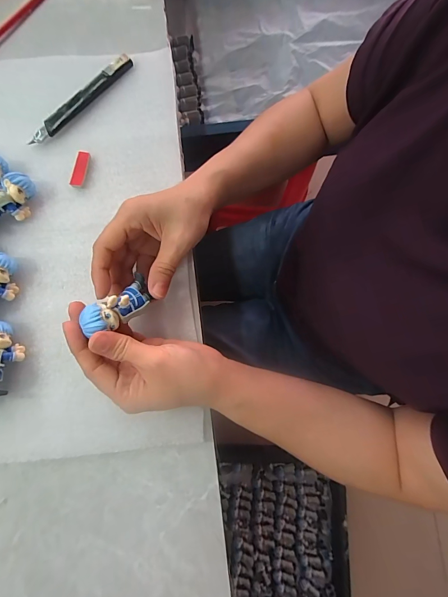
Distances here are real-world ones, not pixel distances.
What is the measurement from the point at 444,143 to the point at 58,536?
411 millimetres

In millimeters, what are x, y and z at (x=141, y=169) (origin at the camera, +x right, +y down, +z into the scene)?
(-87, -135, 320)

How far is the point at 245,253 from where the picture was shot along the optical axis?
531mm

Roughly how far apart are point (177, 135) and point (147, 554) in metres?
0.384

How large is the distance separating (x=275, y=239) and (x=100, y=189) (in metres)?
0.285

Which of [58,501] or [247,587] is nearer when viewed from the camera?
[58,501]

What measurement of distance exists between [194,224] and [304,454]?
213 mm

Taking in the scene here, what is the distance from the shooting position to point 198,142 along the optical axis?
496 mm

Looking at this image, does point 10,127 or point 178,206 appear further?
point 10,127

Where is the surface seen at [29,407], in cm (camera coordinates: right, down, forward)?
(-17.0, 9.3, 28.1)

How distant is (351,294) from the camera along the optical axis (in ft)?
0.976

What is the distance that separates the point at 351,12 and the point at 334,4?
1.77 inches

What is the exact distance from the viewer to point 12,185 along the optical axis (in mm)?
282

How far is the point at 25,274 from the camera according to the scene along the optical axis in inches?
11.67

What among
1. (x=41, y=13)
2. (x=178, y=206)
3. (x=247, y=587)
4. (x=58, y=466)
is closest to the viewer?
(x=178, y=206)

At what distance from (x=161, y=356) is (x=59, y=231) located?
173 millimetres

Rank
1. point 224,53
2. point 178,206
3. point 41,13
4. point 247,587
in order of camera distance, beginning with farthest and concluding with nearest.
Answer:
point 247,587
point 224,53
point 41,13
point 178,206

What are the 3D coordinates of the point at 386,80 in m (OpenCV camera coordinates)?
(0.132, -0.178, 0.247)

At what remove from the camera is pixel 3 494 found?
27.3 centimetres

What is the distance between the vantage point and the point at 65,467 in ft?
0.916

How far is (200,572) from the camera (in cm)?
27.1

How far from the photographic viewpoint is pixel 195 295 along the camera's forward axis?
0.304 meters

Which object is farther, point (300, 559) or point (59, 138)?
point (300, 559)
